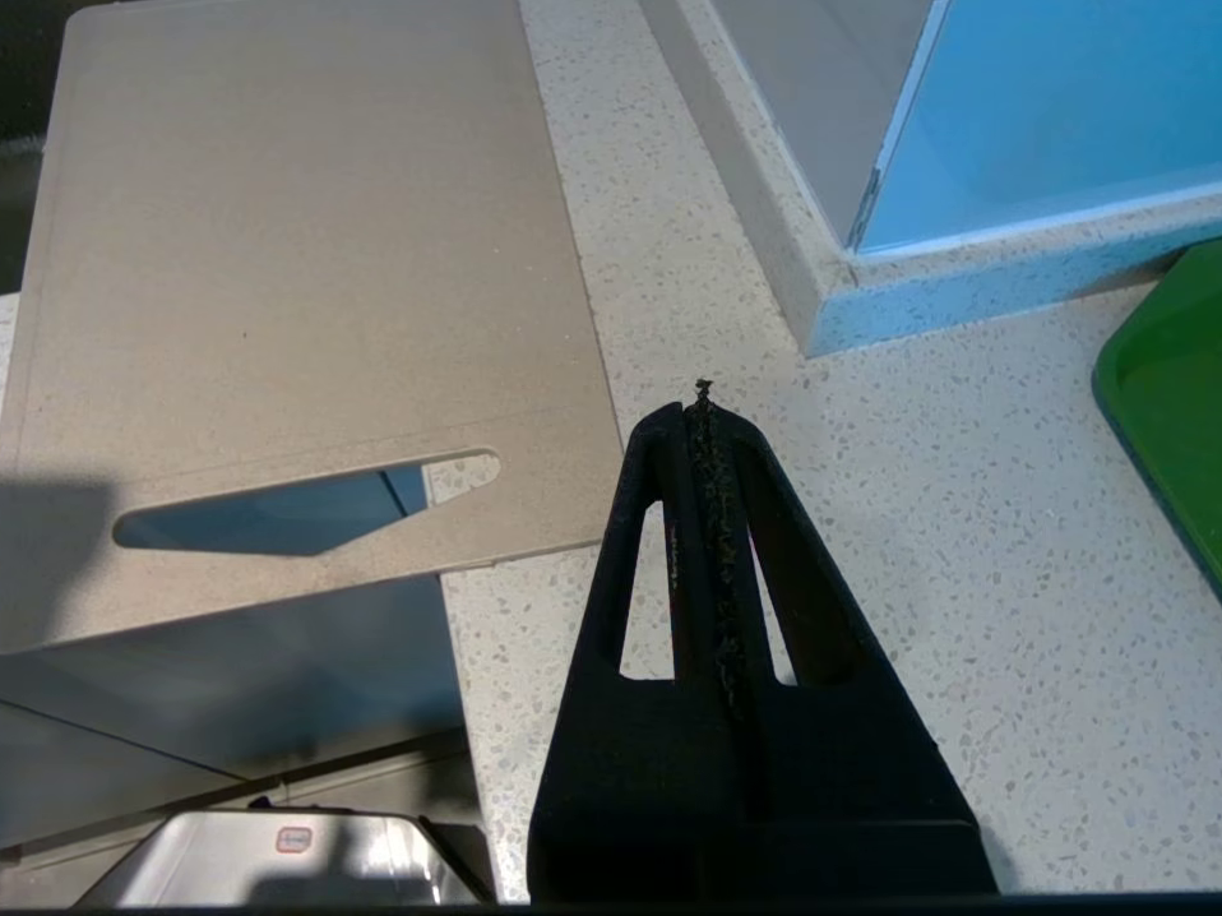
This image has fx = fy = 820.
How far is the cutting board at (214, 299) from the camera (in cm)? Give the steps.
Actual span ~ 25.2 cm
Opposite edges: (15, 337), (571, 233)
Span in the image = sqrt((571 - 15)**2 + (337 - 233)**2) = 566 px
Depth = focal length * actual span / span in the image = 820 * 25.2 / 566 = 36.5 cm
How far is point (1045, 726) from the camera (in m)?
0.29
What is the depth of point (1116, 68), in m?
0.27
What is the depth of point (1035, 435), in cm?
34.3
